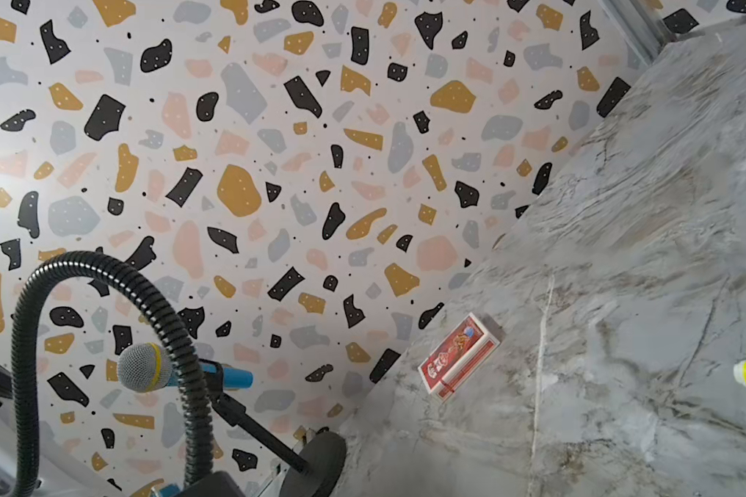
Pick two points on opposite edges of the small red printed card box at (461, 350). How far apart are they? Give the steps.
Physical size ≈ 9.1 cm
Edge pixels: (427, 389), (486, 324)
Size in the image = √((486 − 427)² + (389 − 324)²) = 88 px
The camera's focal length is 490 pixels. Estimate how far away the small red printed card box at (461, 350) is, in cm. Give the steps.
Distance from the camera = focal length × physical size ÷ size in the image = 490 × 9.1 ÷ 88 = 50.7 cm
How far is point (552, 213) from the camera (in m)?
0.61
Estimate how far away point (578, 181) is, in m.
0.61
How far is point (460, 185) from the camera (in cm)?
71.9
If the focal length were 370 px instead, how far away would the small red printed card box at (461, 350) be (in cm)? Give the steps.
Distance from the camera = focal length × physical size ÷ size in the image = 370 × 9.1 ÷ 88 = 38.3 cm
